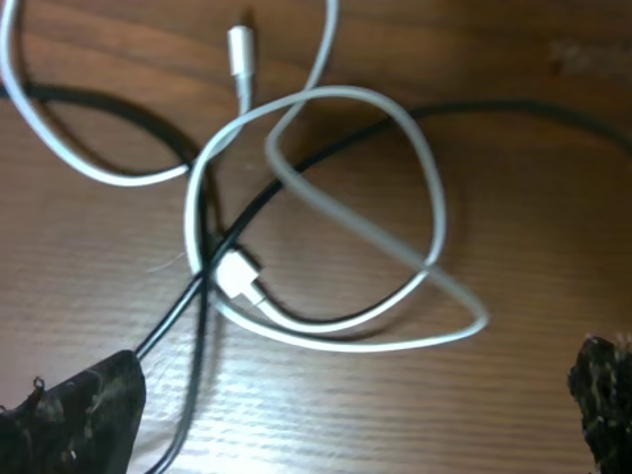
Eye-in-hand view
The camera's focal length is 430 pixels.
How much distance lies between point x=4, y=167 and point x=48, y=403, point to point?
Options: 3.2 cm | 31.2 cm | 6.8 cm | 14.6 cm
14.6 cm
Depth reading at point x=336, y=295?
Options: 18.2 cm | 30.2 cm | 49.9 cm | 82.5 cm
18.2 cm
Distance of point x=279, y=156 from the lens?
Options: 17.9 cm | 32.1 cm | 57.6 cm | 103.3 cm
17.9 cm
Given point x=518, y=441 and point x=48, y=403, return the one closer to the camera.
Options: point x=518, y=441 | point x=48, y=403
point x=48, y=403
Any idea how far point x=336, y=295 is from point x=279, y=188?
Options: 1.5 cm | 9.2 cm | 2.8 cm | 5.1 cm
5.1 cm
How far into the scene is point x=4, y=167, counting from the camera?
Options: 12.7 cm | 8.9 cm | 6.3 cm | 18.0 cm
18.0 cm
